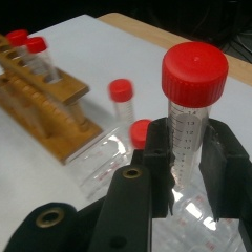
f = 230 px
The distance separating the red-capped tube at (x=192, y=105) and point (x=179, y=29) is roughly 1.591 m.
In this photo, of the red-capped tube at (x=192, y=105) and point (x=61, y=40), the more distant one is point (x=61, y=40).
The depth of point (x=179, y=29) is 1.481 m.
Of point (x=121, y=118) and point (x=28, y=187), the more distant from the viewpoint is point (x=28, y=187).
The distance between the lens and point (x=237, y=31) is 1.494 m.
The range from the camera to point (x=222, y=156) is 0.070 m.
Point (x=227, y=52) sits 1.569 m from the camera.
